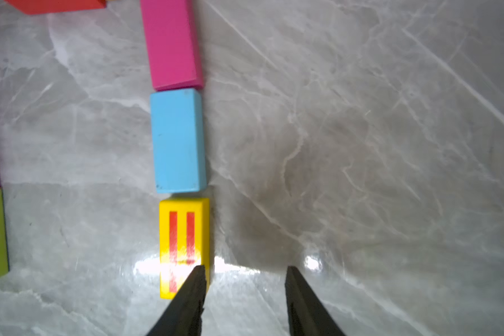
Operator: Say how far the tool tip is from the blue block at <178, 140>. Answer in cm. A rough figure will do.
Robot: 8 centimetres
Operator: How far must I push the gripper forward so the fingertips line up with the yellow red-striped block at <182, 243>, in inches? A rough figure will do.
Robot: 1 inch
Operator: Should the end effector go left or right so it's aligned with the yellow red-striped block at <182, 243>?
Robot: left
